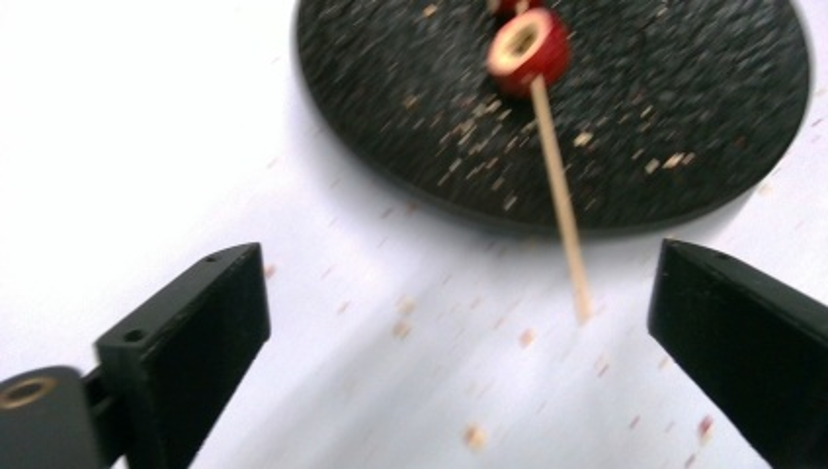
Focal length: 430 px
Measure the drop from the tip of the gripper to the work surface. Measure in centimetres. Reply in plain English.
The fingertips are 4.2 cm off the work surface.
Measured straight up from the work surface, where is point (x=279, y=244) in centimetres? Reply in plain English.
Relative to the work surface, the height of point (x=279, y=244) is 0.0 cm.
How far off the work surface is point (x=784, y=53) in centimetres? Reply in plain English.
Point (x=784, y=53) is 2.0 cm above the work surface.
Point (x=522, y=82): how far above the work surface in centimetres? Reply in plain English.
Measured up from the work surface, point (x=522, y=82) is at 2.0 cm.
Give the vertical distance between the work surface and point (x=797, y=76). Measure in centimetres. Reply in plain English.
Point (x=797, y=76) is 2.1 cm above the work surface.
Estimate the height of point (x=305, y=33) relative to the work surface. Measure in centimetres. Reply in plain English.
Point (x=305, y=33) is 2.3 cm above the work surface.
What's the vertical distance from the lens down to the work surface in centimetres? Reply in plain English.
The lens's height over the work surface is 15.0 cm.
